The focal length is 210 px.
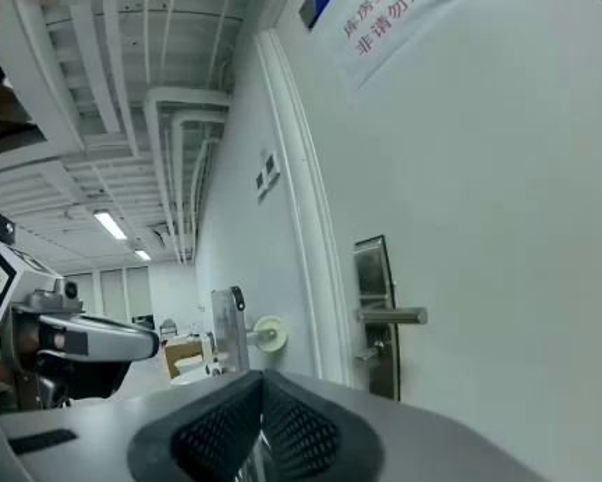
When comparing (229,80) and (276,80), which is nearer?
(276,80)

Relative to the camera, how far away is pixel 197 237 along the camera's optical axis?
3138mm

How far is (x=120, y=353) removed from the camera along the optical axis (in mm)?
111

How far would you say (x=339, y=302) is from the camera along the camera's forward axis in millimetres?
465

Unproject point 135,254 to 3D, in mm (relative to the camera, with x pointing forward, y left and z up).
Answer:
(3032, 2913, -165)

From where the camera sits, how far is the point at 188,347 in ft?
9.119

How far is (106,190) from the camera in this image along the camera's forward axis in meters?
1.912

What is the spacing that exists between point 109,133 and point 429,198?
201.7 centimetres

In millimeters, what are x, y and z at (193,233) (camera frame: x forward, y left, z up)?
(3166, 1758, 159)

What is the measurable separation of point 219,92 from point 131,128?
687 millimetres

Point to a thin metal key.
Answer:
(248,481)

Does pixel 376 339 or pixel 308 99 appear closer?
pixel 376 339

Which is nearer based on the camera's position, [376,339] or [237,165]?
[376,339]

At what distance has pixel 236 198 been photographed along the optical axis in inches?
46.31

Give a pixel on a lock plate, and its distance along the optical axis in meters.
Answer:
(371,275), 0.379 meters

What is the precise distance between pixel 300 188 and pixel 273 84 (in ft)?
1.297

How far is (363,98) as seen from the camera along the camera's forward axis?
0.373m

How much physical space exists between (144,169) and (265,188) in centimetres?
207.3

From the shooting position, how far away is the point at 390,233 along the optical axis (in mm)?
353
